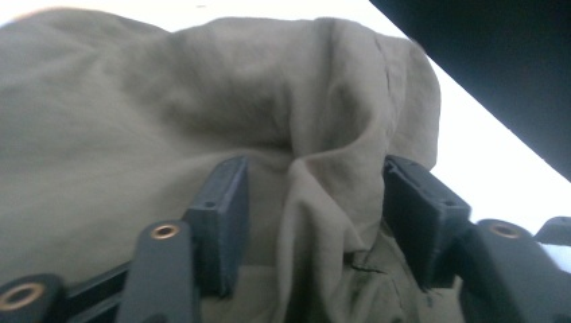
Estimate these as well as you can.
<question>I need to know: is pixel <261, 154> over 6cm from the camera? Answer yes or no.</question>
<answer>Yes</answer>
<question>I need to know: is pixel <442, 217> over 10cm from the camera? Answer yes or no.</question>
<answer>No</answer>
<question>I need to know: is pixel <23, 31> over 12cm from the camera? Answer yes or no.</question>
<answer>Yes</answer>
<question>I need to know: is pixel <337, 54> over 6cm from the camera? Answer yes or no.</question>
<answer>Yes</answer>
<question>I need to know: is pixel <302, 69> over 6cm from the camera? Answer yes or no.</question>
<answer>Yes</answer>
